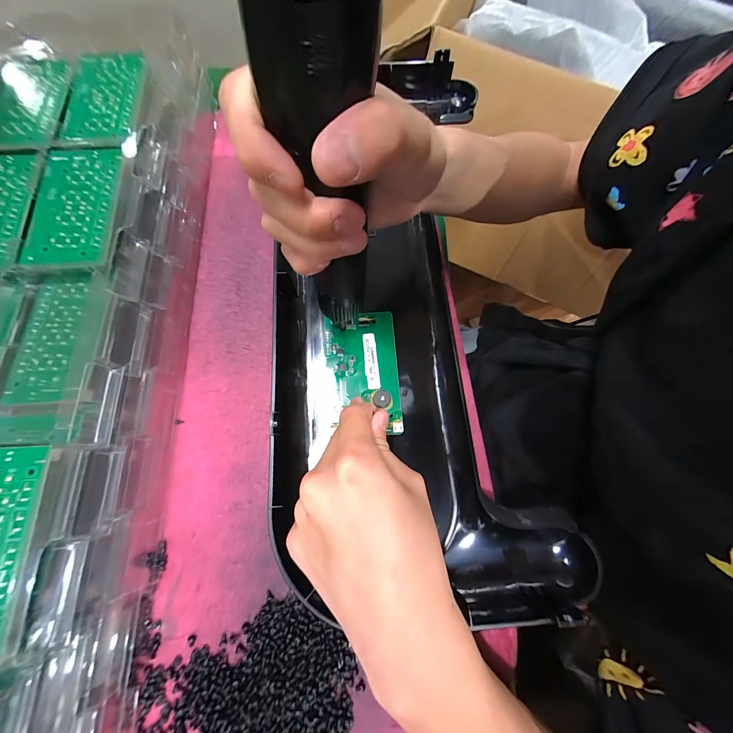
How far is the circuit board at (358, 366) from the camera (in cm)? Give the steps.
Opposite edges: (377, 312), (390, 435)
Real span ≈ 10.4 cm
Span in the image = √((390 − 377)² + (435 − 312)²) = 124 px
Focal length ≈ 310 px
Depth = focal length × real span ÷ span in the image = 310 × 10.4 ÷ 124 = 26.0 cm
